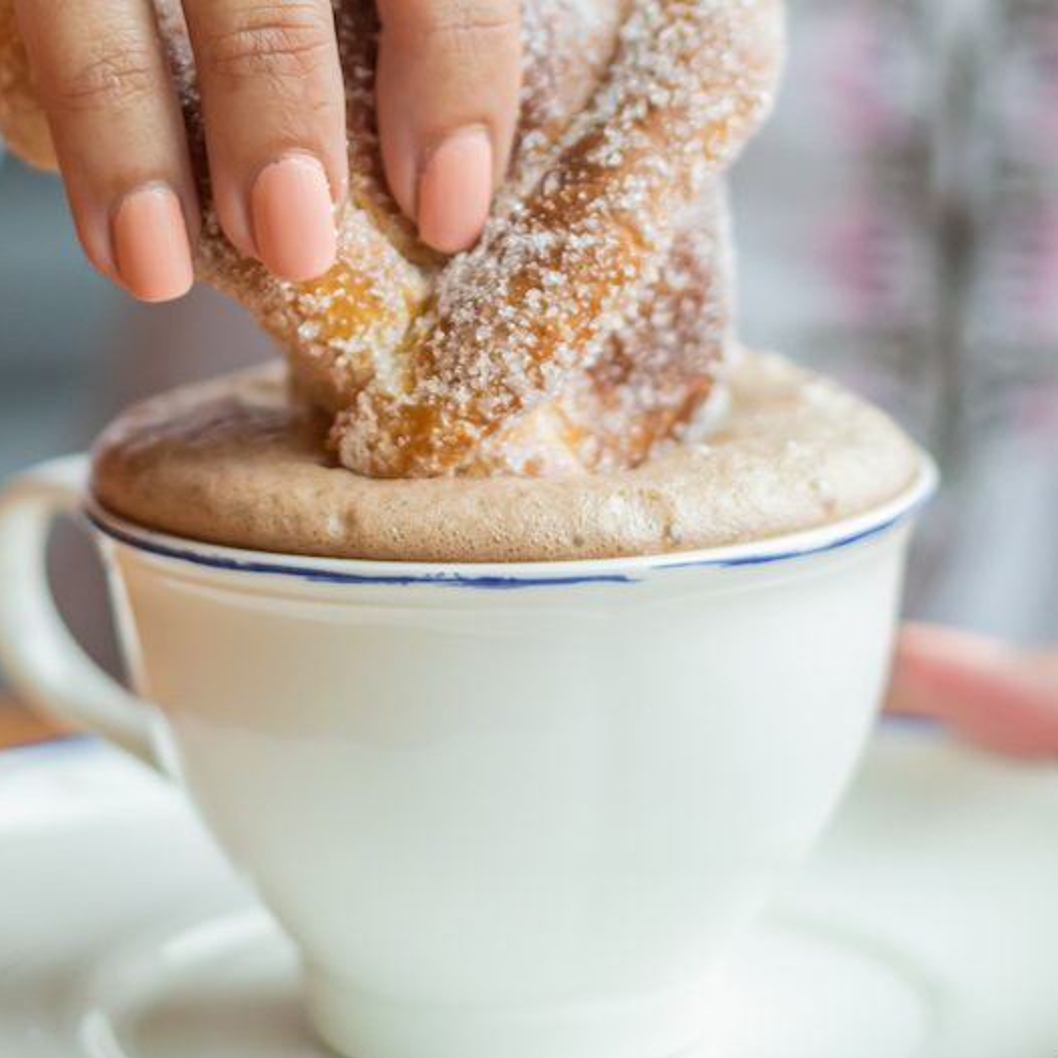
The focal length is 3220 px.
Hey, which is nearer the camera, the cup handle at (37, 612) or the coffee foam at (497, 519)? The coffee foam, by the look of it.
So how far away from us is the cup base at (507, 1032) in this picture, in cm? The depth is 36.6 centimeters.
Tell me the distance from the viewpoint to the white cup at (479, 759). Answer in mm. 344 millimeters.
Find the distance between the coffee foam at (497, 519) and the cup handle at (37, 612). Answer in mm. They're about 110 millimeters apart.
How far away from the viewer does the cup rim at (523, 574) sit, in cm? It's about 32.7 centimeters away.
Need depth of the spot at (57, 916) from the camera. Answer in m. Close to 0.419 meters.
